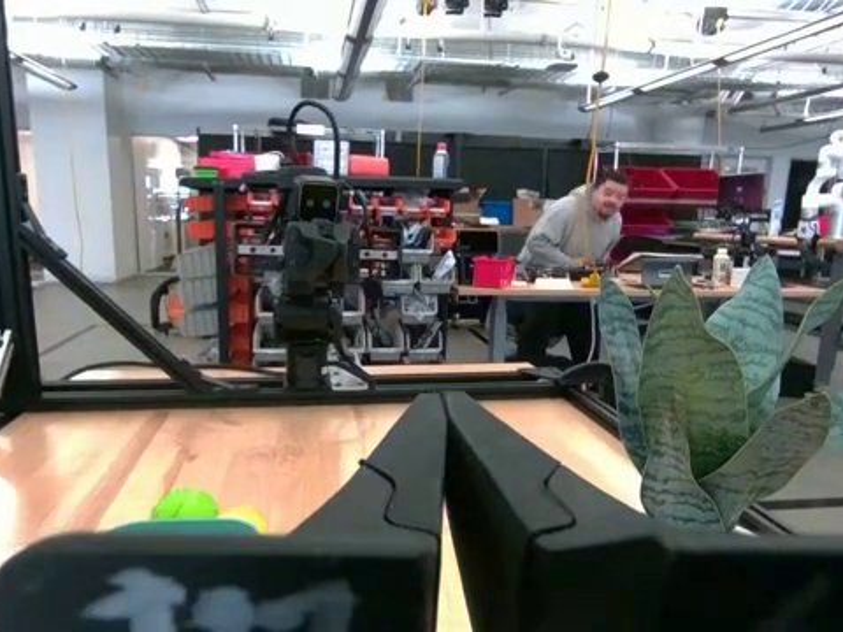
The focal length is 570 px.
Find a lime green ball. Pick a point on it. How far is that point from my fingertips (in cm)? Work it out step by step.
Where the fingertips would meet: at (438, 415), depth ≈ 10.9 cm
Lime green ball: at (188, 502), depth ≈ 43.7 cm
Ahead = object depth - fingertip depth = 43.7 - 10.9 = 32.8 cm
Right of the fingertips ≈ -16.2 cm
Down from the fingertips ≈ 12.5 cm
Straight-line distance = √(ahead² + right² + down²) = √(32.8² + (-16.2)² + 12.5²) = 38.7 cm
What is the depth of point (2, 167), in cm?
66.7
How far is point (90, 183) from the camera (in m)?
5.231
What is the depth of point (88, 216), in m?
5.266
